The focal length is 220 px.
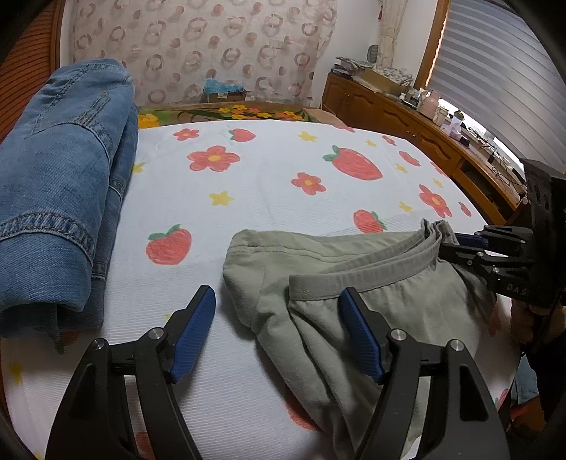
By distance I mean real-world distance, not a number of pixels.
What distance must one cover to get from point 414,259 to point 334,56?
7.699ft

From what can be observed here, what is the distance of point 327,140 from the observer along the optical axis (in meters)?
0.294

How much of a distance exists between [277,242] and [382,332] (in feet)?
0.263

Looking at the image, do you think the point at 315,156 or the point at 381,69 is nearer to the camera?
the point at 315,156

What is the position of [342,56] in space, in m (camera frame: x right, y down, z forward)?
(0.646, -1.827, 1.557)

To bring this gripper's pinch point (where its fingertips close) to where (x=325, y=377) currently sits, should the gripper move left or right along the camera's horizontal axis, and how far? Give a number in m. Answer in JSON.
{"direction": "right", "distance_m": 0.023}

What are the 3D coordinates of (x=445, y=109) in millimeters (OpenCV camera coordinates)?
(1233, -955, 1038)

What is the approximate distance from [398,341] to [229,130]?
0.295m

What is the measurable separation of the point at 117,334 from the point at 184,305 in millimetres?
50

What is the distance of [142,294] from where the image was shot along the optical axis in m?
0.117

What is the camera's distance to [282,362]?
0.095 metres

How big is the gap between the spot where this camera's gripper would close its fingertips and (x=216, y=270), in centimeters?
4.3

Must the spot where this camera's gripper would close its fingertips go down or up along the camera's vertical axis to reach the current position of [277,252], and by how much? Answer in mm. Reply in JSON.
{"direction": "up", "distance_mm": 27}

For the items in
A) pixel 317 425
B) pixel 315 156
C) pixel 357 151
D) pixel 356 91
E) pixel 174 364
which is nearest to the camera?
pixel 174 364

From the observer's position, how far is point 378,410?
0.043 meters

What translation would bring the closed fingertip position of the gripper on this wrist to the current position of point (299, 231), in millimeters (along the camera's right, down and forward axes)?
(17, -41, 43)

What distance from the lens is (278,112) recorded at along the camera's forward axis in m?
1.106

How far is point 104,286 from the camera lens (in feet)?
0.362

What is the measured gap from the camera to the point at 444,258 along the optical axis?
15.9cm

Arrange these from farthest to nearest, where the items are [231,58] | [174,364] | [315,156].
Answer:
[231,58] > [315,156] > [174,364]

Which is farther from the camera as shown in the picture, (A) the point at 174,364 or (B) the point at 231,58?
(B) the point at 231,58

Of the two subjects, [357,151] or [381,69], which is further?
[381,69]

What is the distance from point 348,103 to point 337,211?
1957 millimetres

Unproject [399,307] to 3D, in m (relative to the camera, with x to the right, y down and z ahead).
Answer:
(0.077, 0.043, 0.118)

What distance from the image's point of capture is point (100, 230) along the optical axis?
0.112 metres

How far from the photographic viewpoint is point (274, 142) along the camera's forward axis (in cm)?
26.2

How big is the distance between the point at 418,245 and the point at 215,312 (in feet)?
0.516
